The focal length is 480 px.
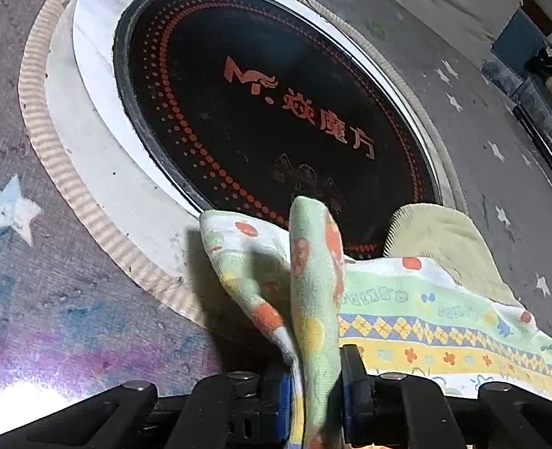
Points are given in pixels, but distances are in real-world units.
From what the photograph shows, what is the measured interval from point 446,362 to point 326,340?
84 mm

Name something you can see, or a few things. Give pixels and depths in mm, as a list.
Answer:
- garment [313, 296]: 143 mm
- round black cooktop [275, 108]: 266 mm

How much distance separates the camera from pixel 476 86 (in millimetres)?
562

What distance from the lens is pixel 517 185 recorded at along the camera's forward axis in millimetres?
458

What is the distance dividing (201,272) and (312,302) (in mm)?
50

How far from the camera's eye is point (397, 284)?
7.83 inches

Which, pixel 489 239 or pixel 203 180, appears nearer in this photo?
pixel 203 180

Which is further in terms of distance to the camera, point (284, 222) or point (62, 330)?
point (284, 222)

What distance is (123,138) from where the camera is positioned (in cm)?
18.8

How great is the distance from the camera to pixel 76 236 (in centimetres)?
15.1

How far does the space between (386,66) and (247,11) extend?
0.470ft

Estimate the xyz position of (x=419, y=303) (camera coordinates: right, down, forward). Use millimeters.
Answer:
(62, 34, 200)

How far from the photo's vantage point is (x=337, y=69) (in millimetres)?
340

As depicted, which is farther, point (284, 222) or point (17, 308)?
point (284, 222)

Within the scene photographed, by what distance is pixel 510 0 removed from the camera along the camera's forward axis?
1693 millimetres

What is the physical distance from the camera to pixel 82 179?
6.40 inches

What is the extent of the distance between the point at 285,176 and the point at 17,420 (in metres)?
0.17

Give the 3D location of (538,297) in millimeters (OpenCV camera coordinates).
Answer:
(212, 59, 344)
